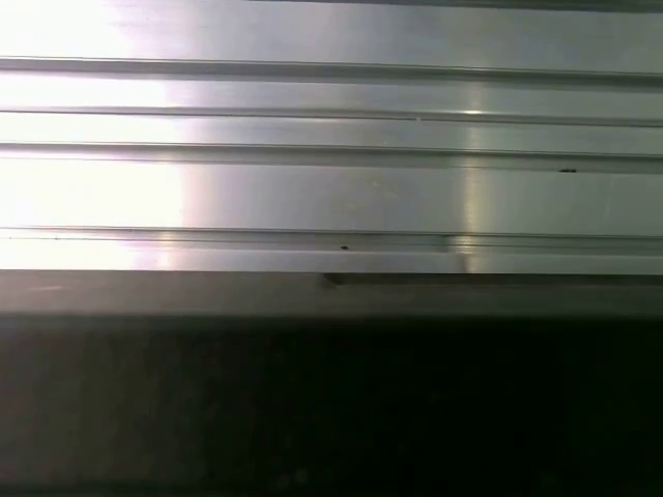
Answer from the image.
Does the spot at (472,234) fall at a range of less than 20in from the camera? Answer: yes
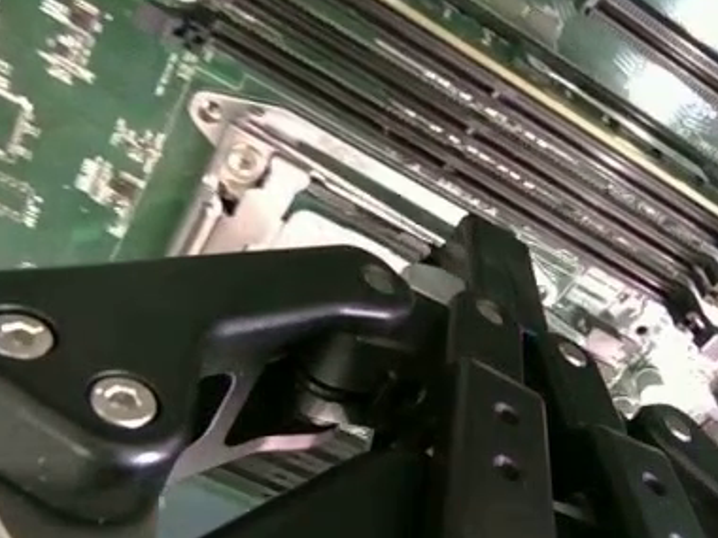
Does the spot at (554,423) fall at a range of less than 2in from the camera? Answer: no
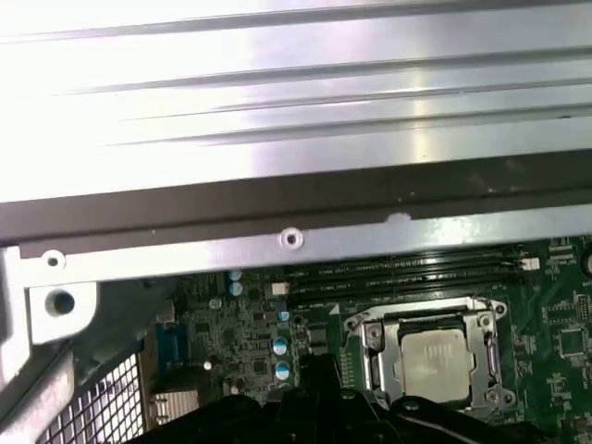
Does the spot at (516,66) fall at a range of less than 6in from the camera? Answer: no
